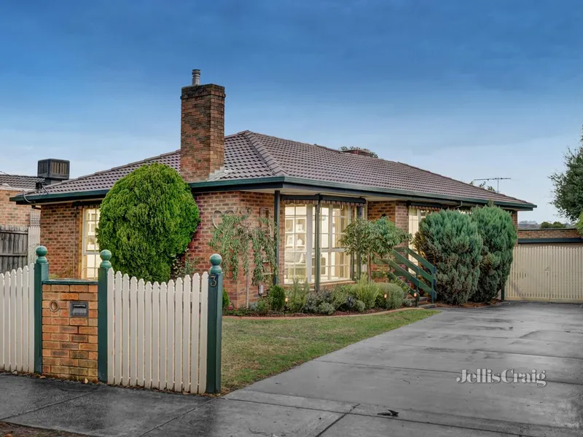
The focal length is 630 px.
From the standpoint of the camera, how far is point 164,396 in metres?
6.61

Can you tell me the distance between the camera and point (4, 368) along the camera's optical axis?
7793 mm

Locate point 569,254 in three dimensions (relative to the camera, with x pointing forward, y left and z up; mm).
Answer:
(18578, -8191, -1063)

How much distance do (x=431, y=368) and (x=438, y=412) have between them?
2.03 meters

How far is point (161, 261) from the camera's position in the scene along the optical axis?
1409cm

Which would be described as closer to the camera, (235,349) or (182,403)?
(182,403)

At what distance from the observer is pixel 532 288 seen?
62.2 feet

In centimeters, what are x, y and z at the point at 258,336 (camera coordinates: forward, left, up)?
(1038, 55, -195)

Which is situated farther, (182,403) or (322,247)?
(322,247)

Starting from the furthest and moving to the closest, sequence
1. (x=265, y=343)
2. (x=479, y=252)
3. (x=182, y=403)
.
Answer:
1. (x=479, y=252)
2. (x=265, y=343)
3. (x=182, y=403)

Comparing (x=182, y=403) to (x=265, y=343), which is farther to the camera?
(x=265, y=343)

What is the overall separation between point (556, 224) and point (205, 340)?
4240 cm

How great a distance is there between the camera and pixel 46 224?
17.9m

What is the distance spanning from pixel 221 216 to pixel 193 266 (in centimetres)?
141

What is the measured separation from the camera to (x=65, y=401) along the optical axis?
6383mm

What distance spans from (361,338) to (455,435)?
16.5 feet

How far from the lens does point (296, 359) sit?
27.9 feet

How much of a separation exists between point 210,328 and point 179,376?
2.12ft

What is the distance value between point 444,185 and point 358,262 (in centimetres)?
653

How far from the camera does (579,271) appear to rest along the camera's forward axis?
18.5m

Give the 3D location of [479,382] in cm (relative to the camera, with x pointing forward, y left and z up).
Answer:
(728, -217, -190)

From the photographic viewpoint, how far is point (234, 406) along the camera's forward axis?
6195 millimetres

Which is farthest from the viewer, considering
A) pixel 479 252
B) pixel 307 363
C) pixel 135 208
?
pixel 479 252
